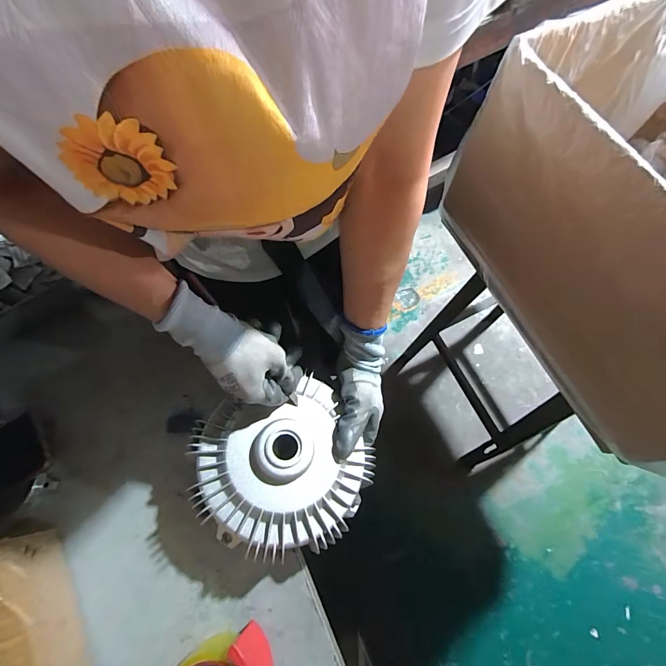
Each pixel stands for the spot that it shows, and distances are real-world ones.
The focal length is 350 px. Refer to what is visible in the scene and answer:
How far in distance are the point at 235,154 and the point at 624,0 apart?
48.5 cm

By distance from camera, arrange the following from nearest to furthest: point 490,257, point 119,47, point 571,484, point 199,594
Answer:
point 119,47 < point 199,594 < point 490,257 < point 571,484

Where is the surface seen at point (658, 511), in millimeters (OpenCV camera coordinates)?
(933, 514, 1014)

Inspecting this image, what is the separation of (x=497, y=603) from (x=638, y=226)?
106.8cm

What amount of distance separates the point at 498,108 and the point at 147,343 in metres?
0.49

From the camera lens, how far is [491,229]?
0.46 meters

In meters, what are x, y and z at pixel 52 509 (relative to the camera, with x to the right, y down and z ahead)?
(-0.324, 0.204, 0.409)

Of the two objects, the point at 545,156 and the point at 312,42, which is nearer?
the point at 312,42

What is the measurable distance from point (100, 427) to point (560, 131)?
0.60m

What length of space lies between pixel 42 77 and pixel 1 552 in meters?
0.40

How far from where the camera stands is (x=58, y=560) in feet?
1.24

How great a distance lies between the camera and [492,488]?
3.523 feet

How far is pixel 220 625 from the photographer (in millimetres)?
363

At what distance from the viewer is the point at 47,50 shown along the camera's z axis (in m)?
0.11

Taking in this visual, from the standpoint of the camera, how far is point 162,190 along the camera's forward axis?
0.16 m

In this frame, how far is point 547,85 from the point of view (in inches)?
13.05

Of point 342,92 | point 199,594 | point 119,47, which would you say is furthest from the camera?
point 199,594

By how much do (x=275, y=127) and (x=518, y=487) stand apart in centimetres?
121.1

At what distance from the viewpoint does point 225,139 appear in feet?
0.48

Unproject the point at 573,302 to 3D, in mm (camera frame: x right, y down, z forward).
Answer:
(253, -33, 372)

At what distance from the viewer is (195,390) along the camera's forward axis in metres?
0.45

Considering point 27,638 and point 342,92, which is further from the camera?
point 27,638

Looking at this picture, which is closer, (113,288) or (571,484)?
(113,288)
